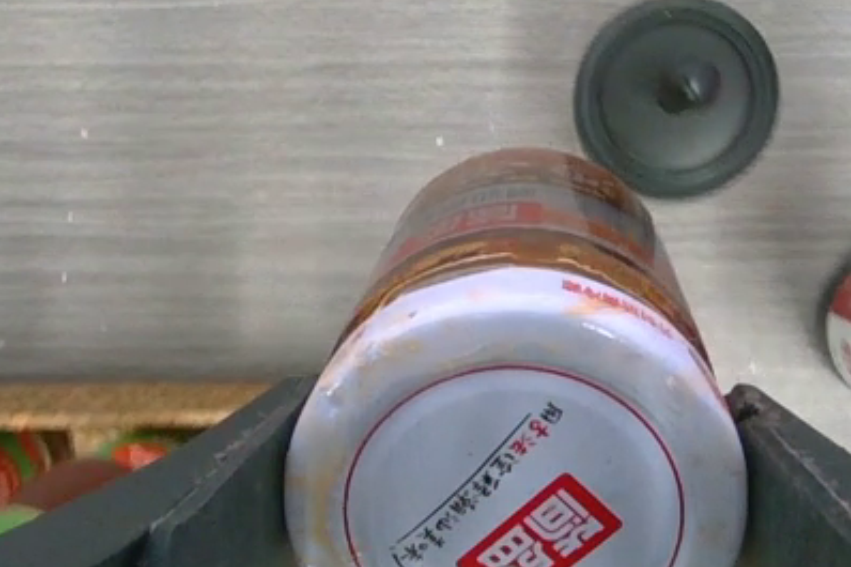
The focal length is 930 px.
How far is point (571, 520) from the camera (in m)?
0.12
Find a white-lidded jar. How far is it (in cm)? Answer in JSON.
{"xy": [514, 465], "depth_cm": 11.7}
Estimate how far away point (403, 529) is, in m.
0.12
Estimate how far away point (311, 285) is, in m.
0.40
